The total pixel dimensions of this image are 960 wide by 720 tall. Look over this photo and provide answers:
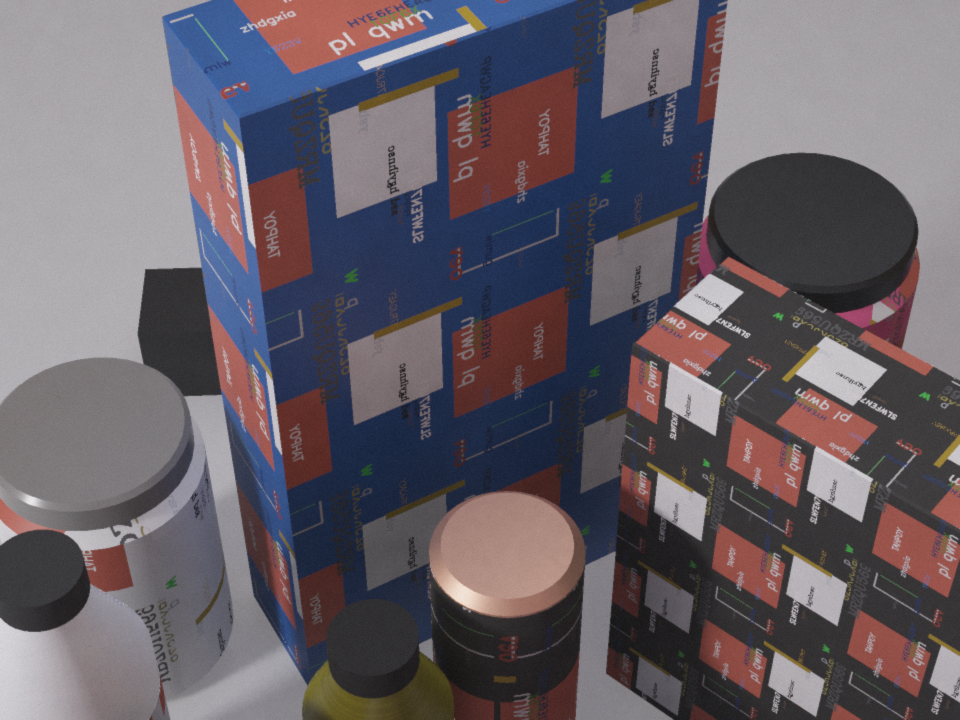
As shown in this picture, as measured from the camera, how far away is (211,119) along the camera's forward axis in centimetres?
54.6

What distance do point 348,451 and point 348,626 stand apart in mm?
73

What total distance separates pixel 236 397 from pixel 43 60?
435mm

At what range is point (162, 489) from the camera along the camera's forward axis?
652 mm

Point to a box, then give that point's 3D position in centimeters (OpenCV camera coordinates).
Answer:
(432,263), at (-1.6, -3.2, 60.2)

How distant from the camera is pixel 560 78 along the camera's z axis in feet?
1.890

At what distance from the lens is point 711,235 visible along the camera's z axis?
0.717m

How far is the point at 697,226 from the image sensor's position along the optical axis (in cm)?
66.3

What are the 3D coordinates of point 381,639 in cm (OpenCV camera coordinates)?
(-3.2, 9.0, 59.1)

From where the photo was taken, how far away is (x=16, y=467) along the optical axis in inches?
25.58

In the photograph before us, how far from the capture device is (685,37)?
0.594 m

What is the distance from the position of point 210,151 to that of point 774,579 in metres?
0.238

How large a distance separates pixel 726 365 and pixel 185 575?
22.6 cm

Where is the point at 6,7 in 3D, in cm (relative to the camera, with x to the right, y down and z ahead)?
(-27.3, -20.3, 105.4)

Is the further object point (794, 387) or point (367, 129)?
point (794, 387)

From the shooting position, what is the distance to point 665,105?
61.0cm

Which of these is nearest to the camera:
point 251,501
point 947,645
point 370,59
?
point 370,59

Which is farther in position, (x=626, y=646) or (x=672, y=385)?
(x=626, y=646)
